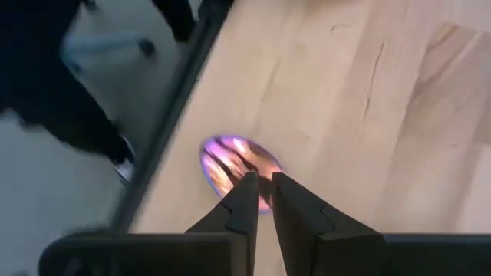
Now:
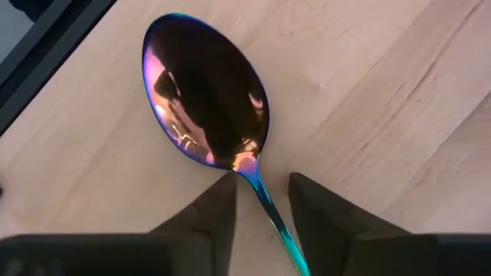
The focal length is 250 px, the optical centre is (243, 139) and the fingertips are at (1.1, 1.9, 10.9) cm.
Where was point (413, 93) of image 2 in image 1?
[367, 112]
